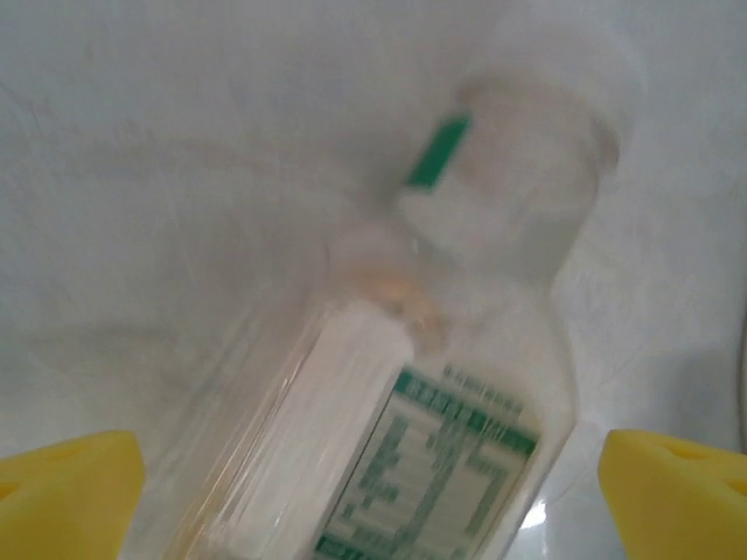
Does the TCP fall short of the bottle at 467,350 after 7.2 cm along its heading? No.
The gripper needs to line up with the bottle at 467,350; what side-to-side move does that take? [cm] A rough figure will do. 3 cm right.
